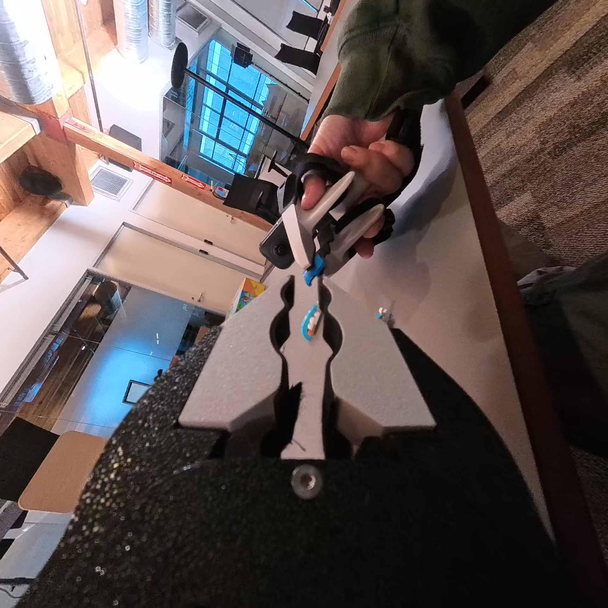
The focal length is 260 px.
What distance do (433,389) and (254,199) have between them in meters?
2.884

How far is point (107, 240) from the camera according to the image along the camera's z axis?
3.874 m

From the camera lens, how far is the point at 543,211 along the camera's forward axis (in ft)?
2.624

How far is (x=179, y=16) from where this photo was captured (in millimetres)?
4366

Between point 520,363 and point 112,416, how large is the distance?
422.7 centimetres

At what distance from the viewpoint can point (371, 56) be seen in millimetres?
198

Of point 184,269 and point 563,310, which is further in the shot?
point 184,269

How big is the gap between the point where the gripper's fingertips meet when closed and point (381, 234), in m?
0.097

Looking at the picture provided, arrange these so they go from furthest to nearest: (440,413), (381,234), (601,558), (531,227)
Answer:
(531,227)
(381,234)
(601,558)
(440,413)

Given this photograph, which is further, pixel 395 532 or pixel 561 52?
pixel 561 52

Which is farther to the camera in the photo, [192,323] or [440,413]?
[192,323]

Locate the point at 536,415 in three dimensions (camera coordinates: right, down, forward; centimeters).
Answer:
(10.3, 4.9, 11.2)

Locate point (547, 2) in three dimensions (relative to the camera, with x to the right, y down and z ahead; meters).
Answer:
(0.172, -0.213, 0.180)

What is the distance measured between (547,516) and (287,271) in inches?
20.08

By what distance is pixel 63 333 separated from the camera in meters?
3.290

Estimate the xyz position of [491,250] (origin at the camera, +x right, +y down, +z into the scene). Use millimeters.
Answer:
(117, -33, 159)

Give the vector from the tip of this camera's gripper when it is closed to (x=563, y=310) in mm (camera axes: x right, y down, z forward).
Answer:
(226, 21, 70)

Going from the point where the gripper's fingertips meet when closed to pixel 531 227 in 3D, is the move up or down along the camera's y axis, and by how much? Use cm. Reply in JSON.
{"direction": "up", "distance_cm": 22.9}

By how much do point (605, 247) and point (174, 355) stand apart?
422.2cm

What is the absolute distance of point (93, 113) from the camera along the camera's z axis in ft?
12.400

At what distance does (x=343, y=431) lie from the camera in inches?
3.00

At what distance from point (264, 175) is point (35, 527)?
5085 millimetres

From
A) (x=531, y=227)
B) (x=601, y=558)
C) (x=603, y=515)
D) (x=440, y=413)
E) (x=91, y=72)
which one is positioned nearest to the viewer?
(x=440, y=413)

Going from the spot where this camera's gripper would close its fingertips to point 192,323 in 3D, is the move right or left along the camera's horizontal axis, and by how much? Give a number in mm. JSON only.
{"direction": "left", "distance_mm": 1788}

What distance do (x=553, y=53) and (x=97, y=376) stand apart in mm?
4669

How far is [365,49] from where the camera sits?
19.9cm

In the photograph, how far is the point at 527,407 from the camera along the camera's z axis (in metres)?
0.114
